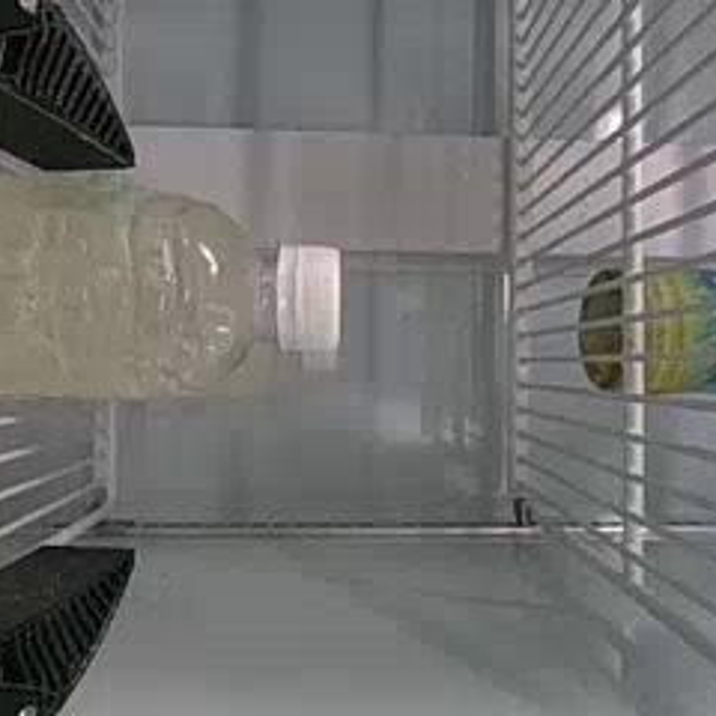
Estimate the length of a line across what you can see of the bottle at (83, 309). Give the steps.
Actual span ≈ 5.6 cm
Edges: (83, 180), (83, 395)
Span in pixels = 395 - 180 = 215 px
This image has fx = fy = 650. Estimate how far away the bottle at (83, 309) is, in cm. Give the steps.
Distance from the camera = focal length × actual span / span in pixels = 650 × 5.6 / 215 = 16.9 cm
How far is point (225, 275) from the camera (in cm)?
17.1
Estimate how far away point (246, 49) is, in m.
0.465
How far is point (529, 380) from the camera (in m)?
0.453
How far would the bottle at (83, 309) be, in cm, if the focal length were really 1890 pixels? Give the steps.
Distance from the camera = focal length × actual span / span in pixels = 1890 × 5.6 / 215 = 49.2 cm
